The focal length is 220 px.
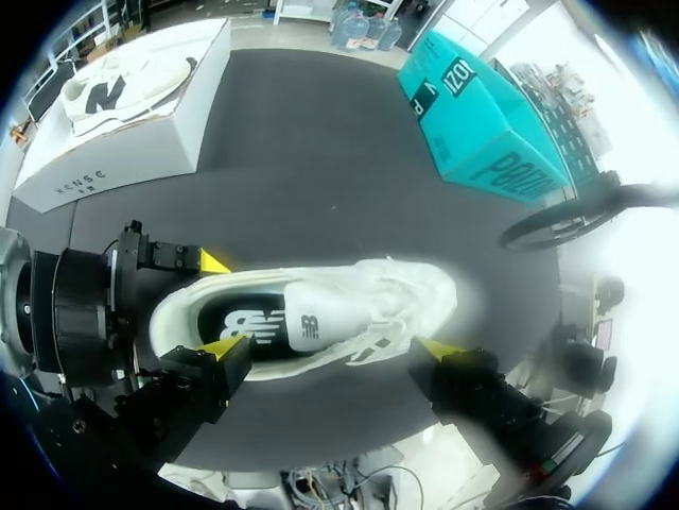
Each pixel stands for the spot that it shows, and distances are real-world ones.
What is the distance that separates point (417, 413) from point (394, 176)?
13.50 inches

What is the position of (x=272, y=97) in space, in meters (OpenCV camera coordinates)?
(-0.092, -0.243, 0.271)

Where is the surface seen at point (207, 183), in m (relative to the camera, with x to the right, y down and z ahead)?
(-0.147, -0.086, 0.225)

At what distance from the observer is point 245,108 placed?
25.5 centimetres

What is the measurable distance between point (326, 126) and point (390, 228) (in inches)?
6.77

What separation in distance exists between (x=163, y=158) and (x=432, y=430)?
518 millimetres

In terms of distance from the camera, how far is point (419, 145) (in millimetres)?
329

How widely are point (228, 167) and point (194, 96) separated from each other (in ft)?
0.34

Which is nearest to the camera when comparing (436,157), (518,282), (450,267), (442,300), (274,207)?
(442,300)

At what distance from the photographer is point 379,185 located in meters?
0.29

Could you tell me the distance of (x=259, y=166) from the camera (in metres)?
0.25

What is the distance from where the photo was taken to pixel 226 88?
25.3cm

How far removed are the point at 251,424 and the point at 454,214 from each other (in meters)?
0.41

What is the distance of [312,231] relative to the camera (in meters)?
0.25

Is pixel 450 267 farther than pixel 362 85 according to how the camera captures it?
No

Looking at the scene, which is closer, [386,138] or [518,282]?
[386,138]

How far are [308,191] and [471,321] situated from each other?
31.0 centimetres

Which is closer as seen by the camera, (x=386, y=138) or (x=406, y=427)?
(x=406, y=427)

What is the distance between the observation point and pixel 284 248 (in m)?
0.24

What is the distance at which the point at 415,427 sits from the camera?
24.0 centimetres

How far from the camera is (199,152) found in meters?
0.23

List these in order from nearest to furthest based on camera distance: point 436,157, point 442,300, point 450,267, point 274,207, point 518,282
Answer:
1. point 442,300
2. point 274,207
3. point 450,267
4. point 436,157
5. point 518,282

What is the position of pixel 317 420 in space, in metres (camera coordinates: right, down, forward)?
(-0.017, 0.191, 0.211)
